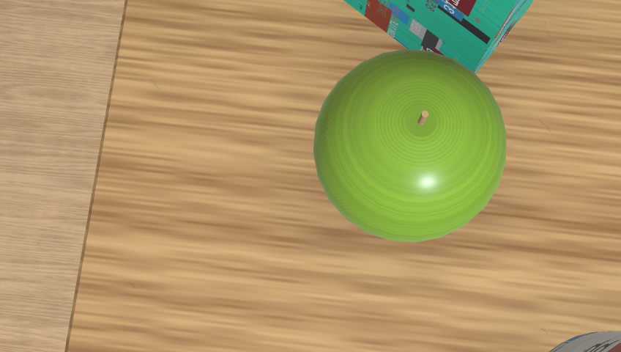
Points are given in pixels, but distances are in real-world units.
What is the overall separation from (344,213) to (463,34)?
0.291ft

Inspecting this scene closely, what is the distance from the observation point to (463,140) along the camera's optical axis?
11.33 inches

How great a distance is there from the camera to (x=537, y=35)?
0.37m

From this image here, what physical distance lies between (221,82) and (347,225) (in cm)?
9.1

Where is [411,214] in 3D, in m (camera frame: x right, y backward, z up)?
(0.039, -0.294, -0.015)

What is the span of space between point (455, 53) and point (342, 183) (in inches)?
3.37

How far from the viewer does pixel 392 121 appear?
288 millimetres

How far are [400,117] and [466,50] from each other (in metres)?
0.06

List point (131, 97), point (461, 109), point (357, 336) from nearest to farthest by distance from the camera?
point (461, 109) → point (357, 336) → point (131, 97)

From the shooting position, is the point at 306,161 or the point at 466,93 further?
the point at 306,161

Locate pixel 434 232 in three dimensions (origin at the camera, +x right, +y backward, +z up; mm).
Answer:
(49, -306, -23)

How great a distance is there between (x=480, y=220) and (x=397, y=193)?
0.08 metres

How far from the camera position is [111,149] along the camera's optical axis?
360mm

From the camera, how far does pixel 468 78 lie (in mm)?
301

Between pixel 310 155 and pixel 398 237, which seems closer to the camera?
pixel 398 237

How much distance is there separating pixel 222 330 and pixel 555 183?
0.17m

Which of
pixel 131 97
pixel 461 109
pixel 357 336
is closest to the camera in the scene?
pixel 461 109

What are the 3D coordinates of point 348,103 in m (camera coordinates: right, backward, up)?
(0.015, -0.298, 0.028)

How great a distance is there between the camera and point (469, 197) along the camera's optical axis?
295 millimetres

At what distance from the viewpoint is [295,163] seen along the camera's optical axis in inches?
14.13

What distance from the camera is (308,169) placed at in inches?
14.11

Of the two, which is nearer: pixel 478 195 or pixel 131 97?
pixel 478 195

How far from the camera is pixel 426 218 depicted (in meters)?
0.30
